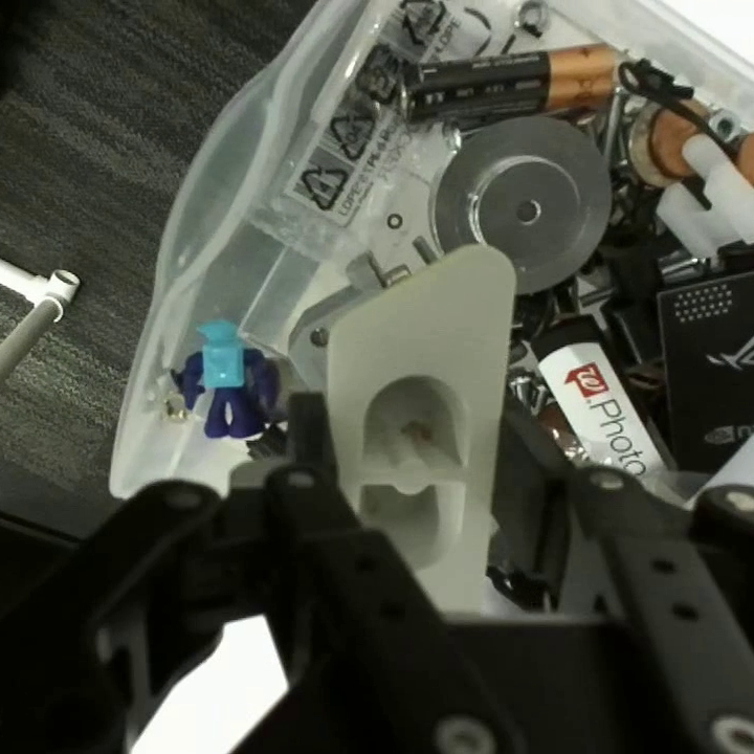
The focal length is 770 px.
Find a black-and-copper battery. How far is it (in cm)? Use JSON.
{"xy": [553, 80], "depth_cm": 17.8}
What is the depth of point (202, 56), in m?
1.02
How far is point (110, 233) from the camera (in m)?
1.12
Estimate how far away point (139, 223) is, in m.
1.11
